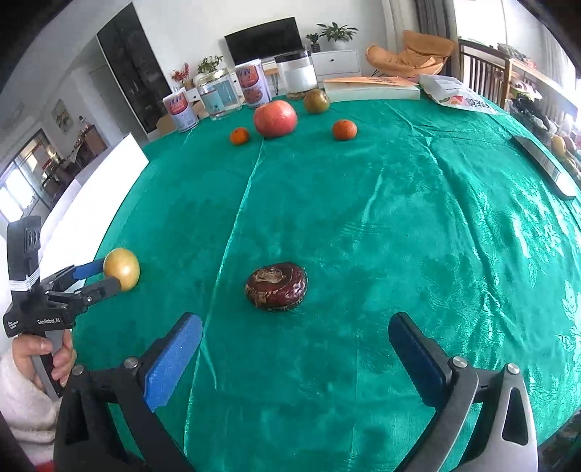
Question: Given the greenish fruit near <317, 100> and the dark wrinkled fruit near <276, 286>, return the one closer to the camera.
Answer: The dark wrinkled fruit.

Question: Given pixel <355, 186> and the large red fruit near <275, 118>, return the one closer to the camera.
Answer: Pixel <355, 186>.

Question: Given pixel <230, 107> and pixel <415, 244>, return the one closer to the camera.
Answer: Pixel <415, 244>.

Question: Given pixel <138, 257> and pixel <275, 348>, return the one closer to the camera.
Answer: Pixel <275, 348>.

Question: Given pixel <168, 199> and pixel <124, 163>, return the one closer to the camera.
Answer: Pixel <168, 199>.

